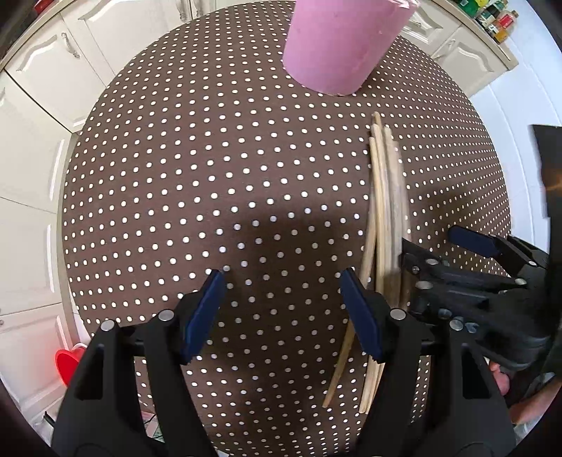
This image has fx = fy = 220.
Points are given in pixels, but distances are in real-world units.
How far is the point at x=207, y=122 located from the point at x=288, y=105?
61 millimeters
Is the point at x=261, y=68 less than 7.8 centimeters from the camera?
no
